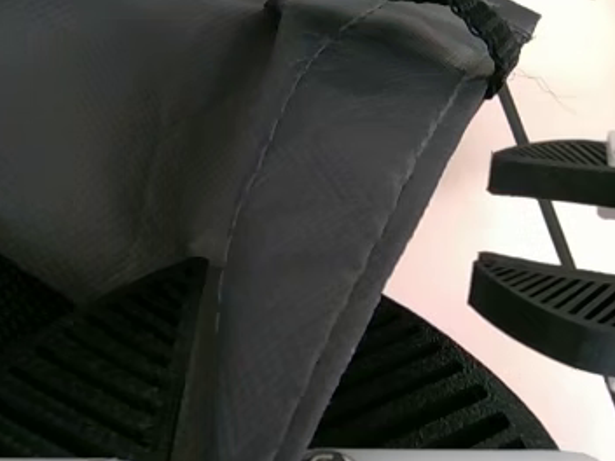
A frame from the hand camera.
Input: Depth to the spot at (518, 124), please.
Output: approximately 0.584 meters
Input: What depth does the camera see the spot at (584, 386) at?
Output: approximately 0.534 meters
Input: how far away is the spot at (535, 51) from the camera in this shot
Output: approximately 0.636 meters
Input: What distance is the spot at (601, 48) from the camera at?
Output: approximately 0.718 meters
